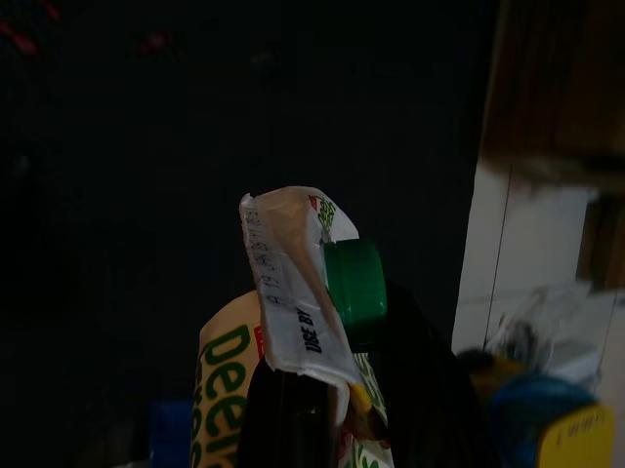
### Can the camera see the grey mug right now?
no

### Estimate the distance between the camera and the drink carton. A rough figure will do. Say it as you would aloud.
seventy-four millimetres

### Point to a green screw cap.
(351,283)

